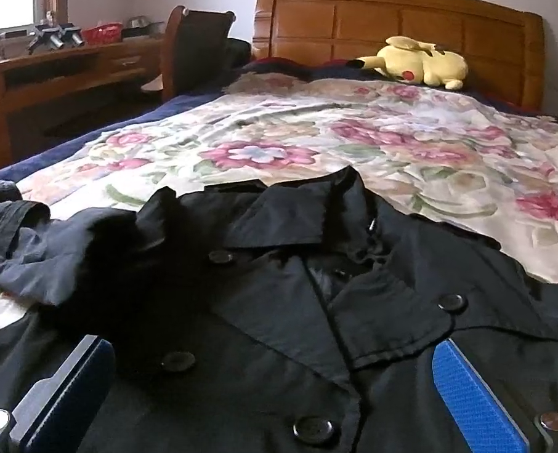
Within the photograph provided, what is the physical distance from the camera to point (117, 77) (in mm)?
1475

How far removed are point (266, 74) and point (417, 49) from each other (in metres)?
0.65

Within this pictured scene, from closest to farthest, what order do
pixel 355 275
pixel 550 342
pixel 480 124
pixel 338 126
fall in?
pixel 550 342 < pixel 355 275 < pixel 338 126 < pixel 480 124

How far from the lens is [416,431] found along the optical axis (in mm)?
188

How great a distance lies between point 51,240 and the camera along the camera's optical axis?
29.4 centimetres

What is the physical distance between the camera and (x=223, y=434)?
18.7 centimetres

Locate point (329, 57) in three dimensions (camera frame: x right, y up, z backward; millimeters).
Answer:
(236, 791, -1647)

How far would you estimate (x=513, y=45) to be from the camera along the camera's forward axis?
137.7 centimetres

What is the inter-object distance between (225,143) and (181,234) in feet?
1.31

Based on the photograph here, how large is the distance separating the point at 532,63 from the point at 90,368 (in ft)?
6.42

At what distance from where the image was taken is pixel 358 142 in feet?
2.58

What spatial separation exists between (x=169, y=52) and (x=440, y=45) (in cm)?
117.9

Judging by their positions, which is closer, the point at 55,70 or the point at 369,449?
the point at 369,449

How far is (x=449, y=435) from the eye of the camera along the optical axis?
0.593 ft

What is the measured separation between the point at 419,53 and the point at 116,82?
130.5 cm

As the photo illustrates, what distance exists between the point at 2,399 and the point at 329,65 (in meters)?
1.59

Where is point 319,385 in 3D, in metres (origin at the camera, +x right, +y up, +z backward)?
(0.026, -0.100, -0.224)

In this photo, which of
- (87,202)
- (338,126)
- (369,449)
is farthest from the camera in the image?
(338,126)

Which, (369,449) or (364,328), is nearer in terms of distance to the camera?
(369,449)

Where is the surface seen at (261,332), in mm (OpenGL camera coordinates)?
(-13, -77, -268)

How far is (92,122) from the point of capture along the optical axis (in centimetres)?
133.0

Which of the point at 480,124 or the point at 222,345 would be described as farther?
the point at 480,124

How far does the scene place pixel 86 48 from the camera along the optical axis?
1263mm
